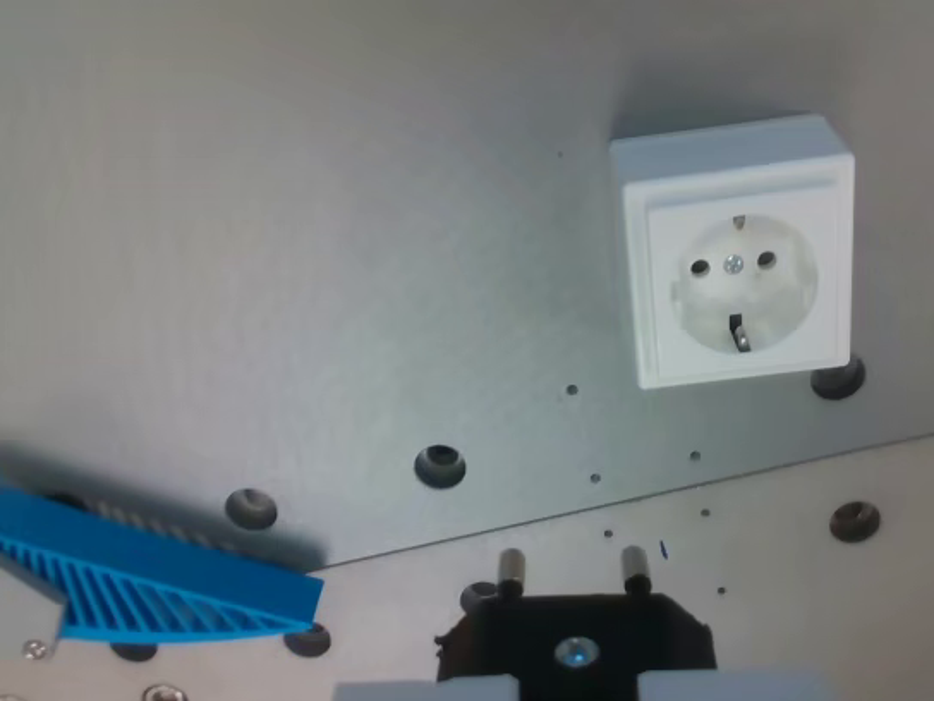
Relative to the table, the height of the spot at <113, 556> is 2.7cm.
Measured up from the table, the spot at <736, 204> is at 5.3cm.
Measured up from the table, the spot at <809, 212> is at 5.2cm.
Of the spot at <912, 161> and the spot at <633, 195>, the spot at <912, 161> is lower.
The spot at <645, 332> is 4.9cm above the table.
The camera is 31.8cm above the table.
